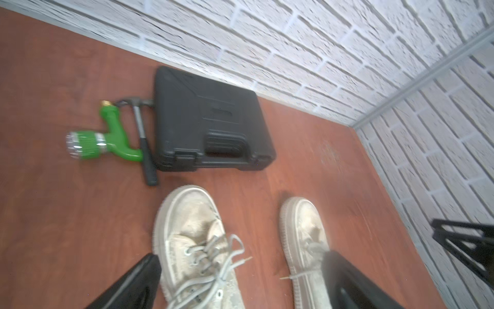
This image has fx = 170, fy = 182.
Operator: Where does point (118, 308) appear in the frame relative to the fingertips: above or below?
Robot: below
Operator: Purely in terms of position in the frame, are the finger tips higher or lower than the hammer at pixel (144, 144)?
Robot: lower
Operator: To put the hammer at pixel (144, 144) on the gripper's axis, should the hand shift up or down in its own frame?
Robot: down
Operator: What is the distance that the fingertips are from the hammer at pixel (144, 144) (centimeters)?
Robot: 27.2 cm
